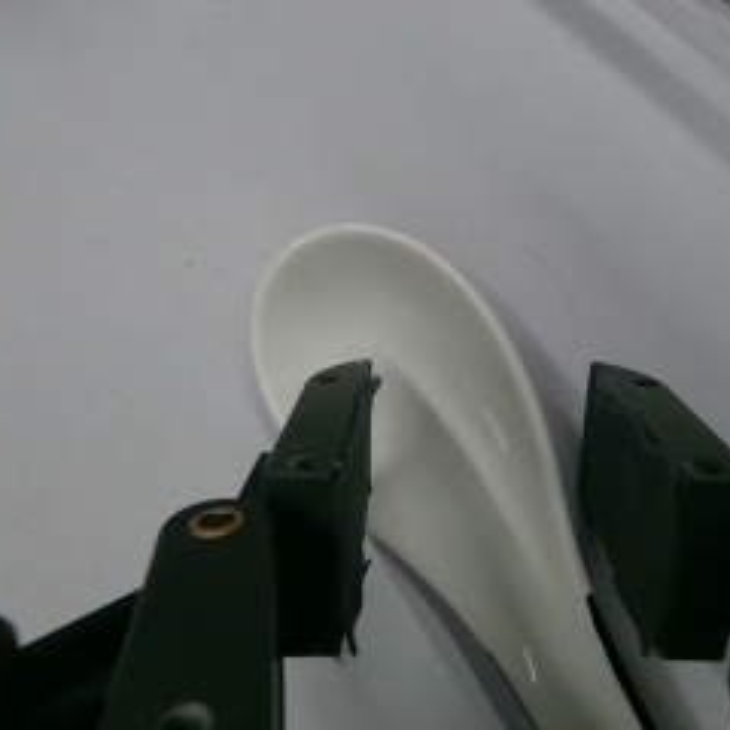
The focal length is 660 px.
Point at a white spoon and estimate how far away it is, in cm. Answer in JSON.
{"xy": [363, 296], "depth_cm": 11.1}
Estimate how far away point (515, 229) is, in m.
0.130
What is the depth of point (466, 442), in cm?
9.4
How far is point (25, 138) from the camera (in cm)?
15.8
